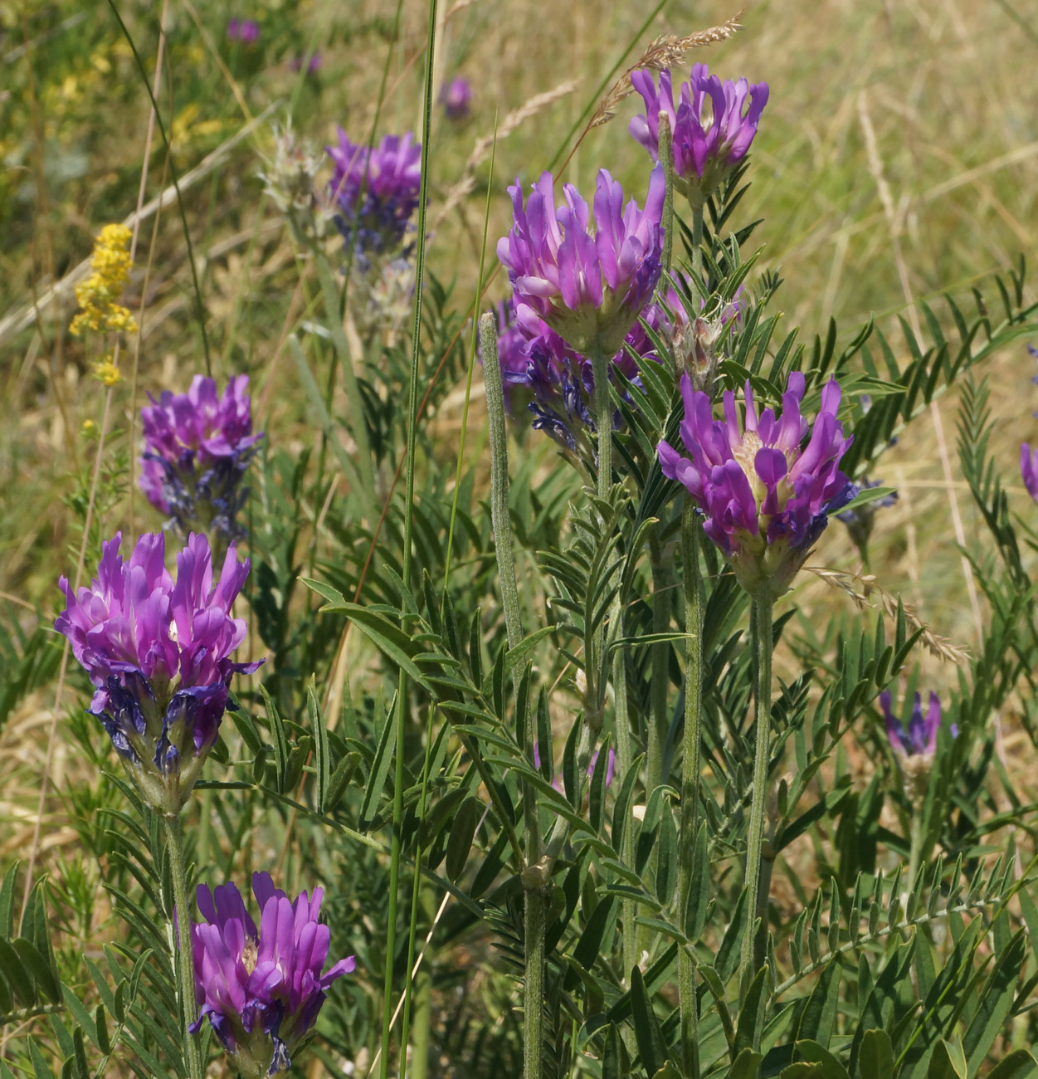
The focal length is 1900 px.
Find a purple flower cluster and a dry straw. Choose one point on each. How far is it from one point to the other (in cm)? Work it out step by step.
Purple flower cluster: at (158, 656), depth ≈ 34.3 cm
Dry straw: at (888, 608), depth ≈ 34.2 cm
Gap across the image ≈ 13.2 cm
Depth gap = 34.3 - 34.2 = 0.1 cm
Straight-line distance = √(gap across the image² + depth gap²) = √(13.2² + 0.1²) = 13.2 cm
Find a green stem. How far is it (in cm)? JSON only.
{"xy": [758, 792], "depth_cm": 32.6}
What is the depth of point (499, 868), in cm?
36.9
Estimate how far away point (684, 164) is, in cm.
38.4
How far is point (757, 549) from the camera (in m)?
0.328
